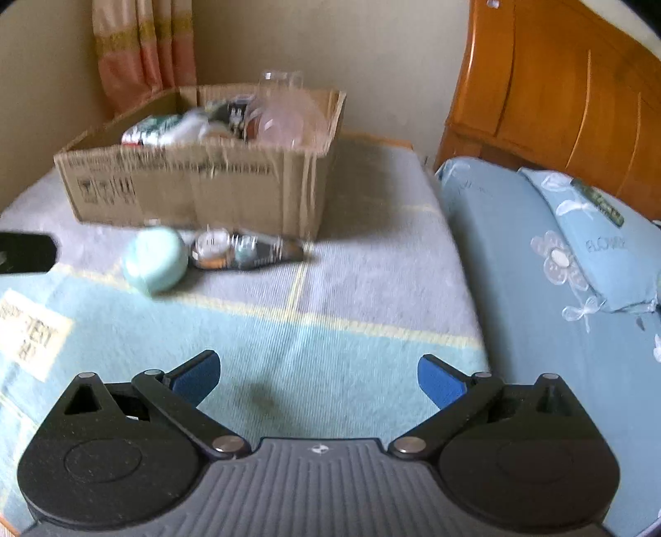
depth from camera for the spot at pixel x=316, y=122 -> About 24.3 centimeters
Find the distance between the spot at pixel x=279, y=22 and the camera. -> About 63.5 centimeters
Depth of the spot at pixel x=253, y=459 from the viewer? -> About 5.2 centimeters
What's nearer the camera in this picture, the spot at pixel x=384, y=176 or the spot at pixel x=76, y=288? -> The spot at pixel x=76, y=288
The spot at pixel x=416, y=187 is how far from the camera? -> About 32.6 centimeters
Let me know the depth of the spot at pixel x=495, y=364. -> About 32.3 centimeters
